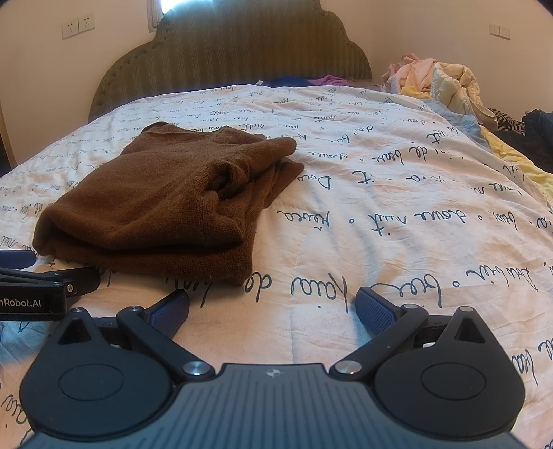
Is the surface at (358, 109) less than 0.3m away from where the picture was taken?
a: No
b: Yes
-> a
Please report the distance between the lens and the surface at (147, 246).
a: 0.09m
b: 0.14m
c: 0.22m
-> b
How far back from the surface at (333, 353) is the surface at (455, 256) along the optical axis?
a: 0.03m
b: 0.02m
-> a
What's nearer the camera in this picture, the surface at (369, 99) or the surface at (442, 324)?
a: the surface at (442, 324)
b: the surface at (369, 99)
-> a
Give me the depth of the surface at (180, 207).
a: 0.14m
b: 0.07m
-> a
